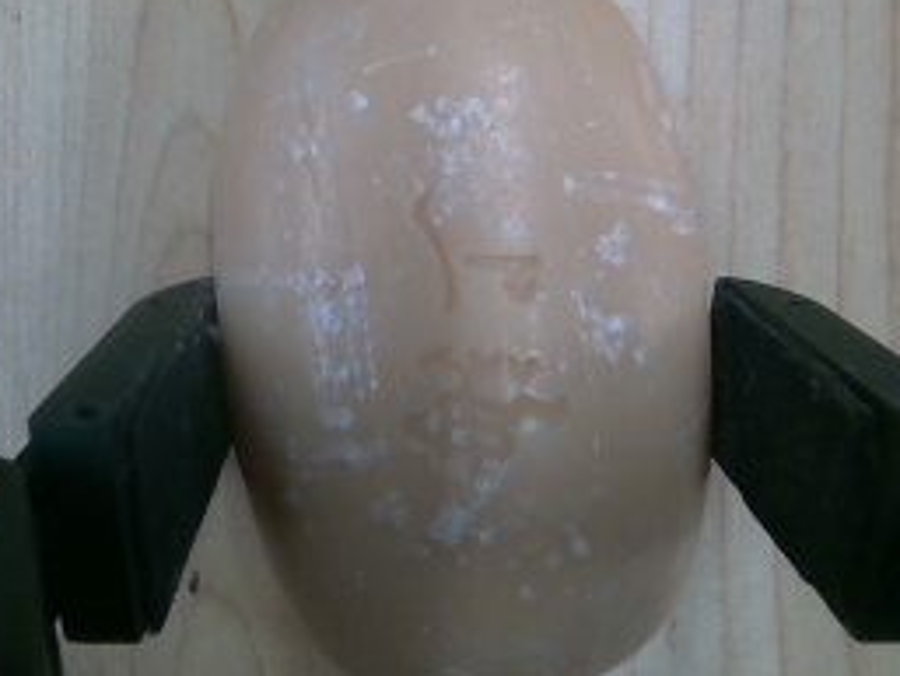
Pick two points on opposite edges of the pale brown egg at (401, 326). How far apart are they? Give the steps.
True size ≈ 5.0 cm
Opposite edges: (227, 346), (704, 293)
Size in the image = sqrt((704 - 227)^2 + (346 - 293)^2) = 480 px
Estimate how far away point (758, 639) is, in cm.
10.8
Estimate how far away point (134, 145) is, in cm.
10.6
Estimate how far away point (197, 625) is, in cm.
10.6
